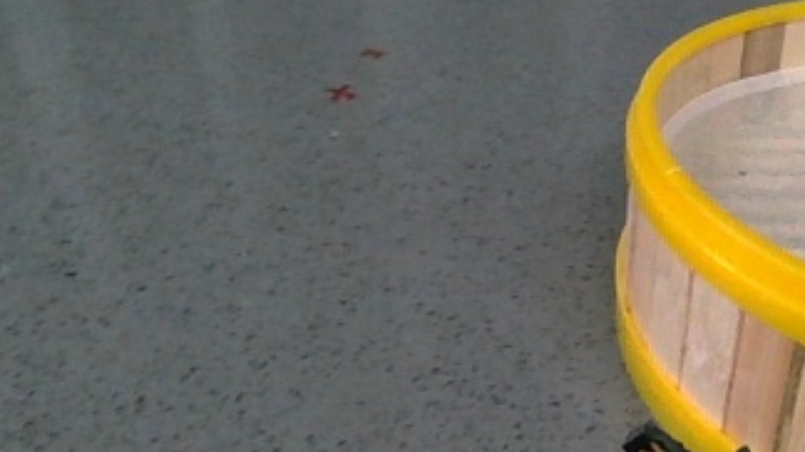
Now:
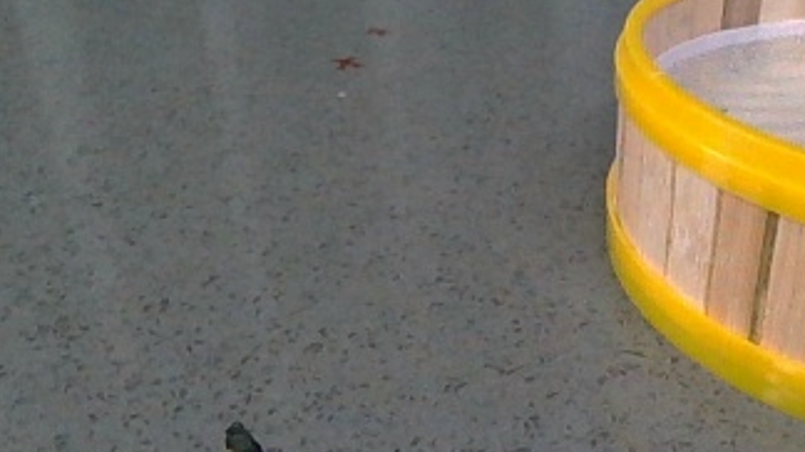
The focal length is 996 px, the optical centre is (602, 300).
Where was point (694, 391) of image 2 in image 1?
out of view
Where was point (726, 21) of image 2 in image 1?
[745, 69]
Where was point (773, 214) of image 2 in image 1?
[801, 346]
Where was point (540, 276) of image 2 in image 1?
[544, 366]
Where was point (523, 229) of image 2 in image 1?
[525, 305]
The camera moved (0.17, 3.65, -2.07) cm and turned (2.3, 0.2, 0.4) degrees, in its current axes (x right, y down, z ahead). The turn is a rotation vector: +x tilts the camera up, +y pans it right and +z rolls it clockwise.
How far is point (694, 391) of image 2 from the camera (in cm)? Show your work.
Match in image 1: out of view, so can't triangulate
Depth: about 24.9 cm
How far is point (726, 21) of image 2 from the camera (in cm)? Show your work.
Match in image 1: (745, 69)
Lens distortion: small
With the camera's turn undone = (745, 69) rotated by (-2.3, -0.2, -0.4) degrees = (739, 110)
Shift in y = 110 - 21 = 89 px
Pixels from centre = 110 - 300 = -190 px
Depth = (focal length * move down - pixels from centre * move ahead) / shift = (996 * 3.65 - (-190) * (-2.07)) / 89 = (3635.4 - 393.3) / 89 = 3242.1 / 89 = 36.4 cm
